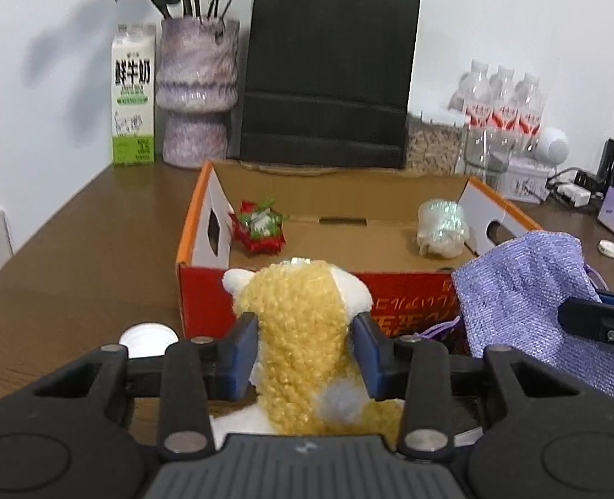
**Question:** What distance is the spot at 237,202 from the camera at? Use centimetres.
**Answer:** 47.9

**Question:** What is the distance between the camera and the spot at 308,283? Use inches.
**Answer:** 5.7

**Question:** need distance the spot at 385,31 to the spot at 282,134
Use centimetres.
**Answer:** 22.8

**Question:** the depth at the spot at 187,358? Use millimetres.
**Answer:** 91

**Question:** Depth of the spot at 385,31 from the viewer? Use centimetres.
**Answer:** 55.3

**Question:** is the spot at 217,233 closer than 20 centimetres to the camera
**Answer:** no

